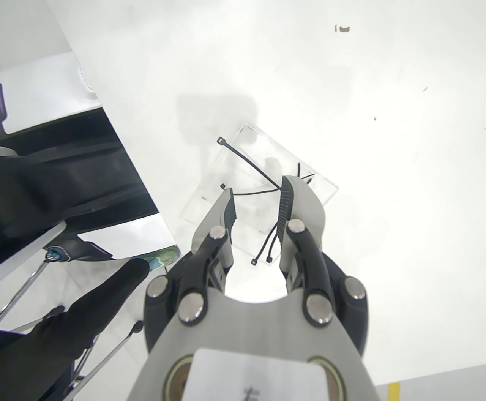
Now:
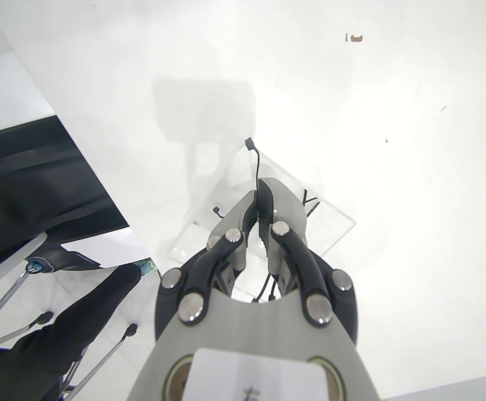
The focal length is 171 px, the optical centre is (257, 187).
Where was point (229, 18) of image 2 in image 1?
[236, 15]
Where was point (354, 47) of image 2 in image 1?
[342, 37]
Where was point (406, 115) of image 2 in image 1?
[392, 97]
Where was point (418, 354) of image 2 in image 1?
[419, 341]
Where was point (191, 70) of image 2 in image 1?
[204, 59]
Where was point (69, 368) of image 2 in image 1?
[79, 358]
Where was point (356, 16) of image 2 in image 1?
[343, 11]
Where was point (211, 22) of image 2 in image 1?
[221, 19]
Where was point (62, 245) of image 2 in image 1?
[79, 235]
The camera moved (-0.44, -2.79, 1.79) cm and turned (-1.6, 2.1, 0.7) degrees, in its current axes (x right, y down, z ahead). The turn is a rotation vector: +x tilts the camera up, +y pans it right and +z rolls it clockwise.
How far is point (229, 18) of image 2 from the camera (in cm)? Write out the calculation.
In image 1: (236, 15)
Lens distortion: small
Corrected for the turn = (236, 15) rotated by (1.6, -2.1, -0.7) degrees = (227, 4)
Disparity in y = 4 - 18 = -14 px
Pixels from centre = 4 - 187 = -183 px
Depth = (focal length · move down - pixels from centre · move ahead) / disparity = (171 · (-2.79) - (-183) · 1.79) / (-14) = (-477.09 - (-327.57)) / (-14) = -149.52 / (-14) = 10.7 cm
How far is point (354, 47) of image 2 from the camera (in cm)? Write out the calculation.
In image 1: (342, 37)
Lens distortion: small
Corrected for the turn = (342, 37) rotated by (1.6, -2.1, -0.7) degrees = (334, 30)
Disparity in x = 334 - 354 = -20 px
Pixels from centre = 334 - 257 = 77 px
Depth = (focal length · move right - pixels from centre · move ahead) / disparity = (171 · (-0.44) - 77 · 1.79) / (-20) = (-75.24 - 137.83) / (-20) = -213.07 / (-20) = 10.7 cm
